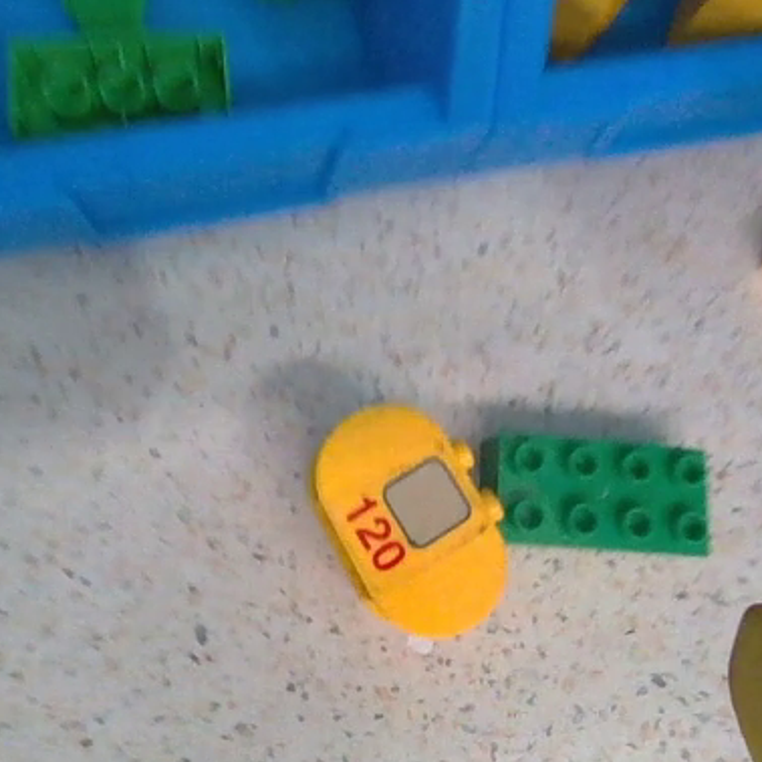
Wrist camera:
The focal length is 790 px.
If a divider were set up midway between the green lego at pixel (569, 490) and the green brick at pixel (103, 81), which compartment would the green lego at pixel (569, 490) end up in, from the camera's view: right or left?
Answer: right
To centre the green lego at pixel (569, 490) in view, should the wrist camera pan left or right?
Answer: right
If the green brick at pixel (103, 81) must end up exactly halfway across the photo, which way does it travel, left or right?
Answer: right
